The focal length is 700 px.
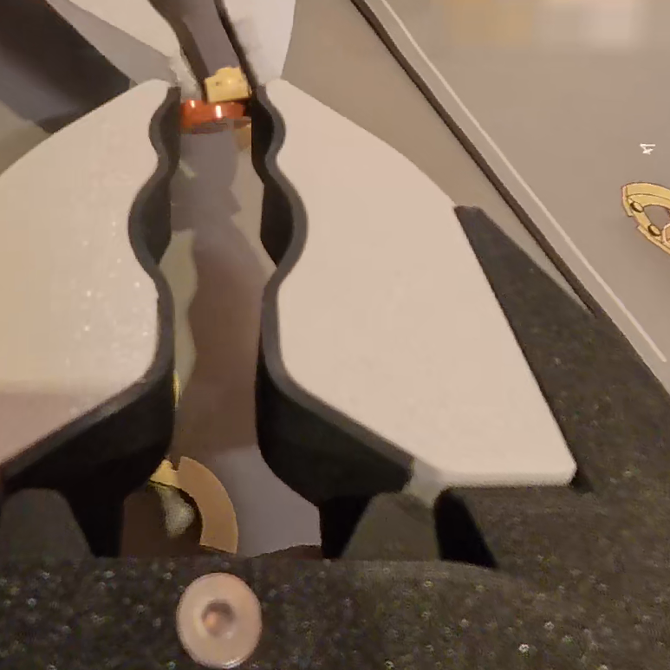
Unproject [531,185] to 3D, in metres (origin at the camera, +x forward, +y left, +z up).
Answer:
(0.217, -0.057, 0.048)

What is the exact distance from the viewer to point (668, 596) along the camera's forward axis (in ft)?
0.22

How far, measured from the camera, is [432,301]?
8.6 cm

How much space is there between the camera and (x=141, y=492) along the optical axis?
17.1cm

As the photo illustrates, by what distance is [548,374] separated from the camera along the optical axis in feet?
0.27

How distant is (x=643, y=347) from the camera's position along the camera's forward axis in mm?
204

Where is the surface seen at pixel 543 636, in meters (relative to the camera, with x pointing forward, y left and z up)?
(0.060, -0.014, -0.019)

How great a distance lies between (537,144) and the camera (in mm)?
223

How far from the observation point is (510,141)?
0.22 meters

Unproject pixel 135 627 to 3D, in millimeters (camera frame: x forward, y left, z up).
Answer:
(55, 15, -19)

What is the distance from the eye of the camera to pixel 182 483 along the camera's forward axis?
0.548 ft

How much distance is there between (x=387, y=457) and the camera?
72 mm
